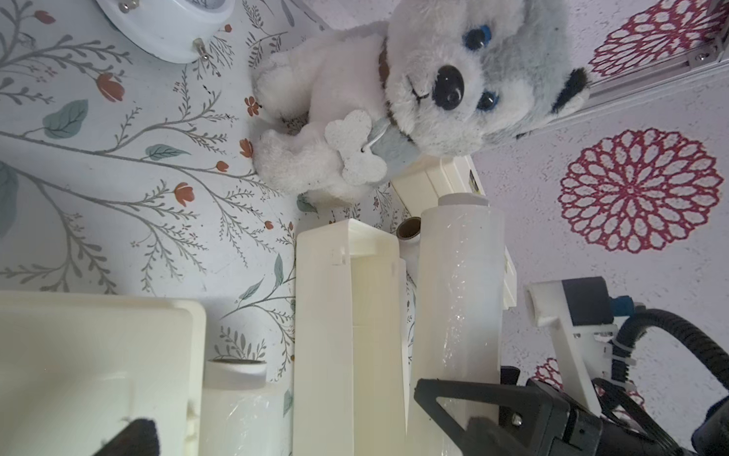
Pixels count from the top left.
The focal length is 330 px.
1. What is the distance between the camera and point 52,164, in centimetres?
15.6
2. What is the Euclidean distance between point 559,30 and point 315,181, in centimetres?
18.3
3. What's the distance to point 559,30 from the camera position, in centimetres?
21.4
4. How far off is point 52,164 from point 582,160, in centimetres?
84.6
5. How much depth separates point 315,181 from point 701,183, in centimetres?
36.2
